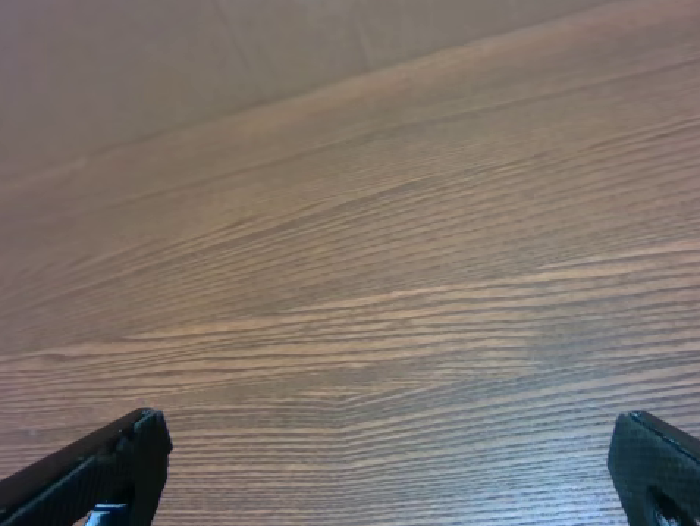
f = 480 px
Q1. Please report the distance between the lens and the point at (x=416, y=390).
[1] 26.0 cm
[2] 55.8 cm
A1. 1

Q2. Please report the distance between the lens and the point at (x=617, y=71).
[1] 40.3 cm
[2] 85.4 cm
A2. 1

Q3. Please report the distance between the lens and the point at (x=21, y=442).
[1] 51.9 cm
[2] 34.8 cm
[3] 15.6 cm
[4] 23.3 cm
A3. 2

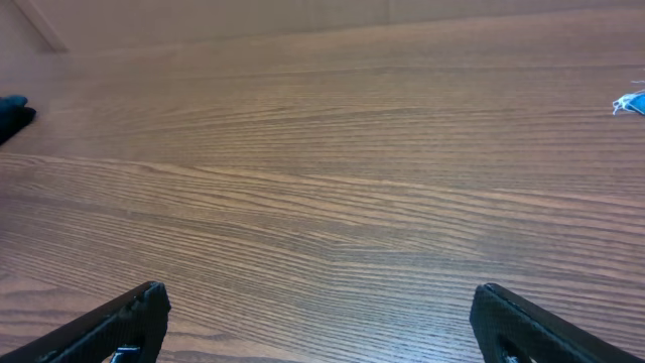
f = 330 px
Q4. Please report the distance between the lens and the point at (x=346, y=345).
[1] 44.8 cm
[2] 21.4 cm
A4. 2

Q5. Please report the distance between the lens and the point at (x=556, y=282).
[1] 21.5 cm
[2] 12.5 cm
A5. 1

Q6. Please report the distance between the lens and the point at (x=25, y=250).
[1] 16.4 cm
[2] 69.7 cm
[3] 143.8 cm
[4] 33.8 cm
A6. 4

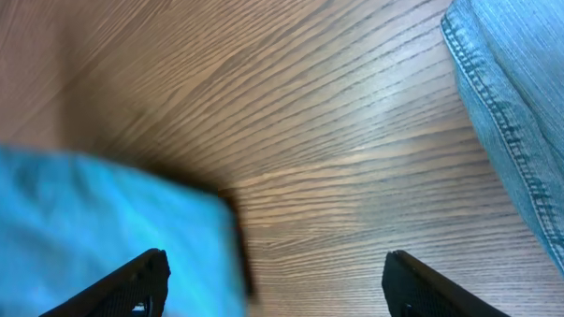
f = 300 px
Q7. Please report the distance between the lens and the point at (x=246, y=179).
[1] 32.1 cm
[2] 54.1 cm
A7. 1

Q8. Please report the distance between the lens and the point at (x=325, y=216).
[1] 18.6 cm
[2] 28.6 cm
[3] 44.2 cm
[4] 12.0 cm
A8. 2

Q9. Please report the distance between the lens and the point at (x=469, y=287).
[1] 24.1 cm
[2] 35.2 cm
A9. 1

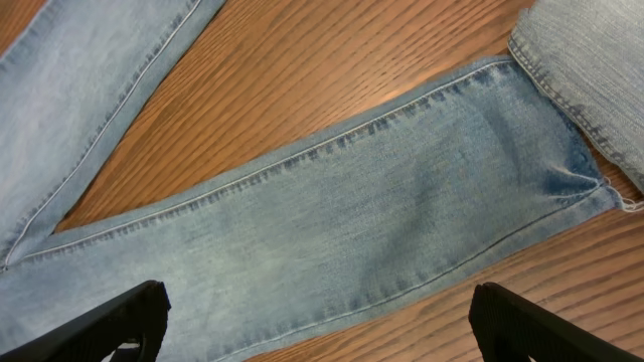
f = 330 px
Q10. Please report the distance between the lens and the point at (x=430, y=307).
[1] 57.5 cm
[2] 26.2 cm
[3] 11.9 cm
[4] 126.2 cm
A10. 2

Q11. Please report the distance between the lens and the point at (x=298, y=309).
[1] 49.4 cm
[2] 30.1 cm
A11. 2

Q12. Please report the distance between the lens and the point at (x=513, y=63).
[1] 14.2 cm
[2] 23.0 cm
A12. 2

